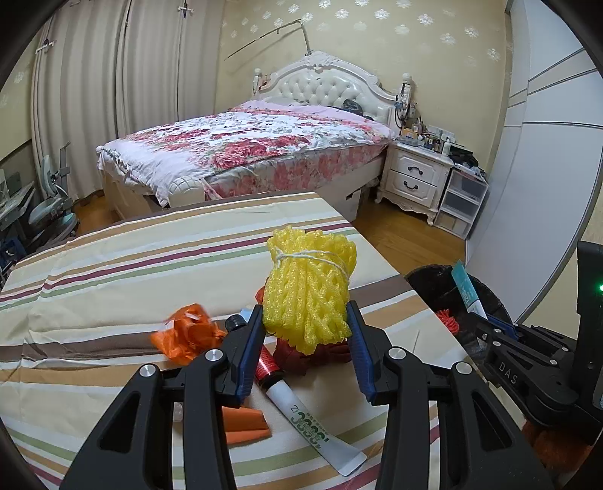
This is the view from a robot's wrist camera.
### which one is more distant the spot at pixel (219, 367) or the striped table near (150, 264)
The striped table near (150, 264).

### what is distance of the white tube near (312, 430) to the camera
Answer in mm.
The depth is 130 millimeters.

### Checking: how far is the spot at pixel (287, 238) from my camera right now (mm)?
The spot at pixel (287, 238) sits about 133 millimeters away.

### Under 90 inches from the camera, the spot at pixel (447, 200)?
yep

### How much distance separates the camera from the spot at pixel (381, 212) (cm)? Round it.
Depth: 178 centimeters.

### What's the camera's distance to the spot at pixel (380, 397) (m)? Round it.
Roughly 0.06 meters from the viewpoint.

